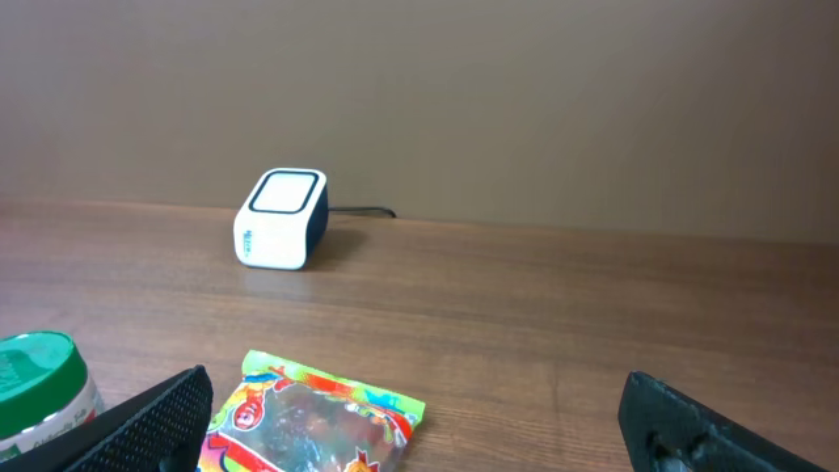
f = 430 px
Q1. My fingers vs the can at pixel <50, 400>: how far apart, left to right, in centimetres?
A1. Estimate: 20.6 cm to the left.

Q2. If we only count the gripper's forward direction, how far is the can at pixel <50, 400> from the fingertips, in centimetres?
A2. Roughly 10.4 cm.

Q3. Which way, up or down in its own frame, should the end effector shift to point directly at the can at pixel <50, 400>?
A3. To aim directly at the can at pixel <50, 400>, the end effector must shift, in its own frame, down.

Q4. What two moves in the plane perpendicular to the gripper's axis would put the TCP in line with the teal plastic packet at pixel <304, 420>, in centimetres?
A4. Move 6.8 cm to the left and 13.7 cm down.

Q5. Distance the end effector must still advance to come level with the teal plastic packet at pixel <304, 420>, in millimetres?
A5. 114 mm or so.

